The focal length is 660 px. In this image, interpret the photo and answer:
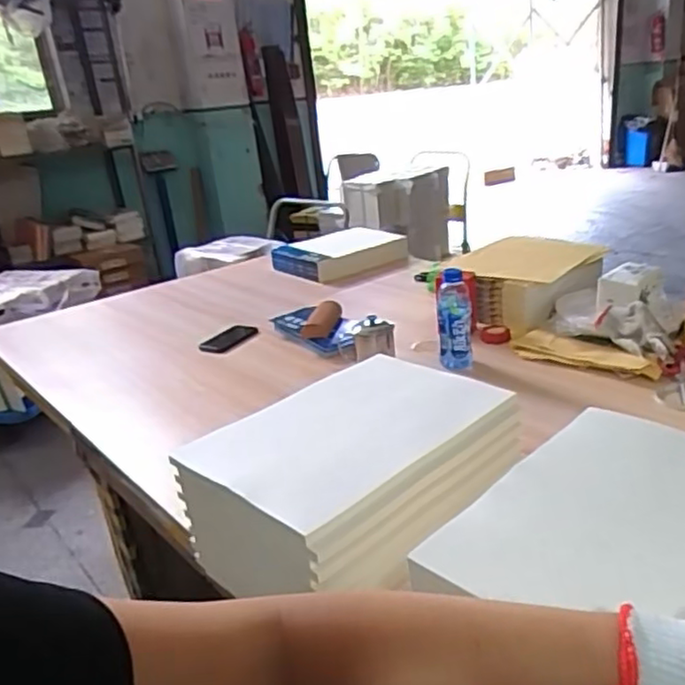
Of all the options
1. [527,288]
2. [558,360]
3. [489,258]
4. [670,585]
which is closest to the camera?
[670,585]

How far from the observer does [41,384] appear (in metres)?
1.521

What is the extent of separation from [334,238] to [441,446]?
62.20 inches

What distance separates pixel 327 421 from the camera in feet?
2.751

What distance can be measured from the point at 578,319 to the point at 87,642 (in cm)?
125.3

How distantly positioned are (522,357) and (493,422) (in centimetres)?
57.2

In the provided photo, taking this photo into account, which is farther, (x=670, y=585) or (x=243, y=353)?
(x=243, y=353)

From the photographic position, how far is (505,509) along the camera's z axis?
490 millimetres

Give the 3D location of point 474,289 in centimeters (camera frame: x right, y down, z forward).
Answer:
(31.2, -12.2, 152.5)

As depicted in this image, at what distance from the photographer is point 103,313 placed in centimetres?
189.1

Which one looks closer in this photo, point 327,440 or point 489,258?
point 327,440

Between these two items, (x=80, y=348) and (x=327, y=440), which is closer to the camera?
(x=327, y=440)

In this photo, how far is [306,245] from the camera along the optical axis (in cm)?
222.0

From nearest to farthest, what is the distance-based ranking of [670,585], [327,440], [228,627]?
[228,627] → [670,585] → [327,440]

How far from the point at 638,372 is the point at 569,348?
17.0 cm

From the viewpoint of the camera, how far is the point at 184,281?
83.72 inches

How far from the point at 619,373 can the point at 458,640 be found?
101.6cm

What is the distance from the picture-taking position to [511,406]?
855mm

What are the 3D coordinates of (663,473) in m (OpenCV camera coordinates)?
(0.251, 0.103, 0.488)

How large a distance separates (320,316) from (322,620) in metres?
1.217

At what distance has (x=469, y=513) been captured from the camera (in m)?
0.488

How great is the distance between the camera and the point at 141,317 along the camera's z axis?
185.6cm

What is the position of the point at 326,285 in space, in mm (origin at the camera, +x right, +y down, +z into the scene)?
(-42, -163, 1943)
